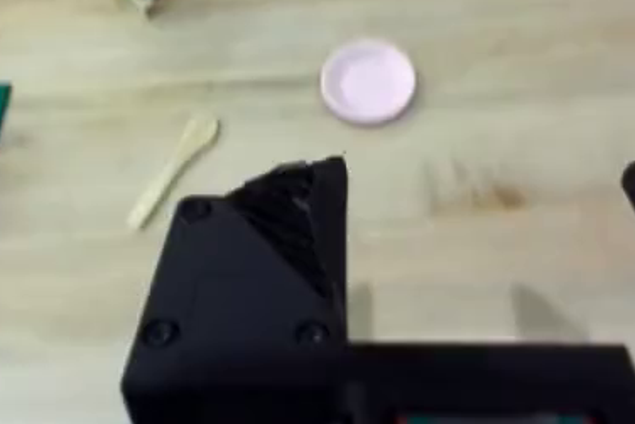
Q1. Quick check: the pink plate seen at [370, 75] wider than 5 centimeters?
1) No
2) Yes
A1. 2

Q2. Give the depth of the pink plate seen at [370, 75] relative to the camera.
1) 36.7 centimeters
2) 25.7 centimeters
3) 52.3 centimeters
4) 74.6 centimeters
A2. 3

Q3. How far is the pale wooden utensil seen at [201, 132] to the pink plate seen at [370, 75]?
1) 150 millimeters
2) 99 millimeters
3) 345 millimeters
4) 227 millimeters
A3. 1

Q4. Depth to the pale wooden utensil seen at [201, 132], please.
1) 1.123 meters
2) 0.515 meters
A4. 2

